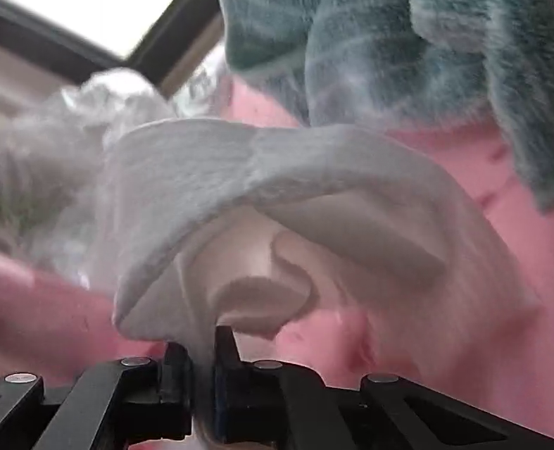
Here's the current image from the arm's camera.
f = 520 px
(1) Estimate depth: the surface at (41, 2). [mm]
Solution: 555 mm
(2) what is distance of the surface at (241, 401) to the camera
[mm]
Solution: 92 mm
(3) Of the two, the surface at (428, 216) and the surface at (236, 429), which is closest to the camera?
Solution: the surface at (236, 429)
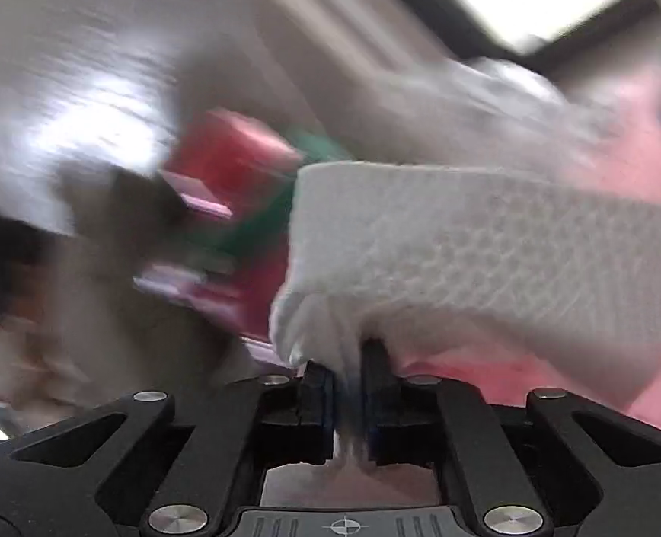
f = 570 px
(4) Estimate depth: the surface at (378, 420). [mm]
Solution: 95 mm
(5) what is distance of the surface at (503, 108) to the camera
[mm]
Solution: 367 mm
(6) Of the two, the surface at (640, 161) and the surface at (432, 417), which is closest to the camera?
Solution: the surface at (432, 417)
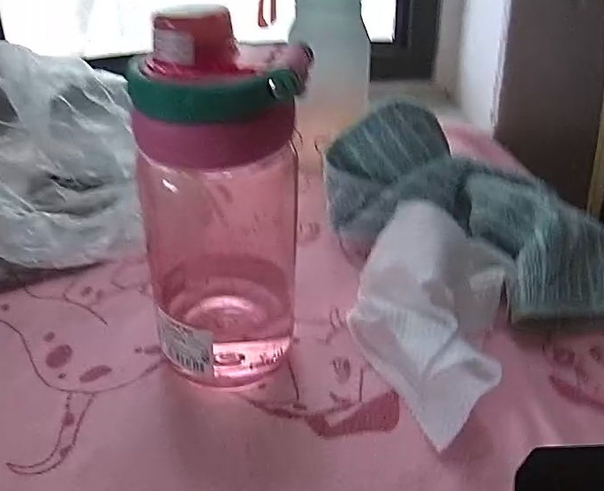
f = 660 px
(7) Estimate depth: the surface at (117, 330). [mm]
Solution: 361 mm
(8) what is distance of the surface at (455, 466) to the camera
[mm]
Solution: 293 mm
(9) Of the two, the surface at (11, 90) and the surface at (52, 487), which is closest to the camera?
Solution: the surface at (52, 487)
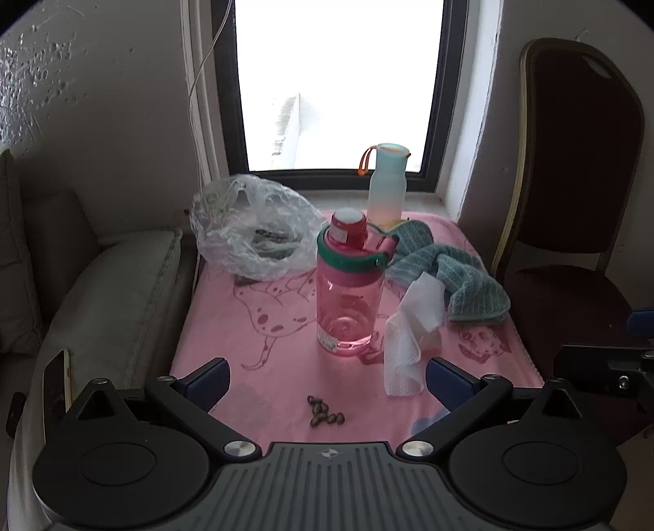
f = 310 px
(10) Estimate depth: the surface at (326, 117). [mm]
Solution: 644 mm
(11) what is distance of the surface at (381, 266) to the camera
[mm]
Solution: 273 mm
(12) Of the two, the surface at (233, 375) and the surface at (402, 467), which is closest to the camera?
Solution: the surface at (402, 467)
